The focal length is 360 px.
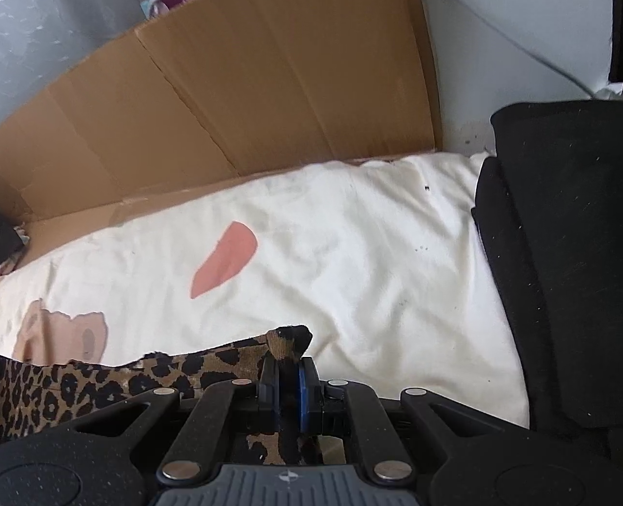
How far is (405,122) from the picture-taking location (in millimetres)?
317

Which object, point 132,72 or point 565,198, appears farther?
point 132,72

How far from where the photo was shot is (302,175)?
34.3 cm

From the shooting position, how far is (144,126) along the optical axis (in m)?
0.372

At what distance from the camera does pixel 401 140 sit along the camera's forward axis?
33.5 centimetres

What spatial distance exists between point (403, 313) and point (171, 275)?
0.726 ft

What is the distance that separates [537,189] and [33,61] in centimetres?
62.7

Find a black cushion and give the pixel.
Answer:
(585, 267)

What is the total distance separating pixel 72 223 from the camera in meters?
0.524

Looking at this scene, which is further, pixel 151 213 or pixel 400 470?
pixel 151 213

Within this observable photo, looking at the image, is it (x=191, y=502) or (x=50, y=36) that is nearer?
(x=191, y=502)

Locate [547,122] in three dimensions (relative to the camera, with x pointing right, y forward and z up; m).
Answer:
(0.206, 0.247, 0.117)

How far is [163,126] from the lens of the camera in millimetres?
368

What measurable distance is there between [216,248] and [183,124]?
0.151 meters

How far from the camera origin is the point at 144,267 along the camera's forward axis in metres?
0.350

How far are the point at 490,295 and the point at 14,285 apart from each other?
2.062ft

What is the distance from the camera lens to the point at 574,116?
237mm

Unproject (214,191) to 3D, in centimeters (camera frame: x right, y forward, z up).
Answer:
(-11.5, 41.5, 7.5)
